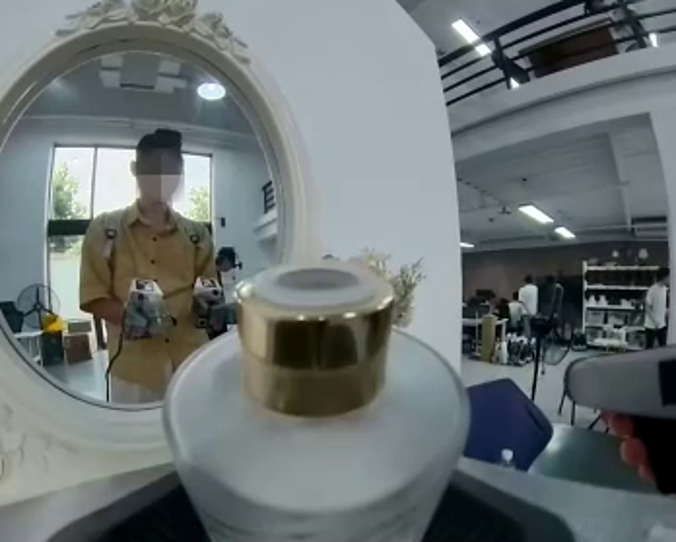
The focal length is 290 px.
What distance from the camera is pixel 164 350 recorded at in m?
0.360

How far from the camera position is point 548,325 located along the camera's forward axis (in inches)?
101.54

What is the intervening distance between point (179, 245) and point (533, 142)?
9.872ft

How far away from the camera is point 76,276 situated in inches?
11.75

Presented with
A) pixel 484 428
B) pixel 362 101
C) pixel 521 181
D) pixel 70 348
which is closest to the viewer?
pixel 70 348

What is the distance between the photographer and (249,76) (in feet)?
1.412

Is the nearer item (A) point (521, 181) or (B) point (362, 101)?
(B) point (362, 101)

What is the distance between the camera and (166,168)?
0.382m

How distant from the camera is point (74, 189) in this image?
11.89 inches

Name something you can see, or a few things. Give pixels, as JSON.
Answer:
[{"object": "small container", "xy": [313, 445]}]

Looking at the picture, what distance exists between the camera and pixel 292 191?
0.473 m

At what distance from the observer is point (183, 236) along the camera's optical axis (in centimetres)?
39.3

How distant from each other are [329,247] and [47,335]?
1.493 feet

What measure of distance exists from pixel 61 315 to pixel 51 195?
16.4cm

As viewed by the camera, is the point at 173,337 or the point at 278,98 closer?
the point at 173,337

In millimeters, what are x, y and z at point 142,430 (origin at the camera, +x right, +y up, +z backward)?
(-262, -213, -308)

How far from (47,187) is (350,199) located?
497mm

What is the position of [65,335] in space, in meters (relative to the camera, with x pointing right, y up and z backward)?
(-0.354, -0.075, -0.280)
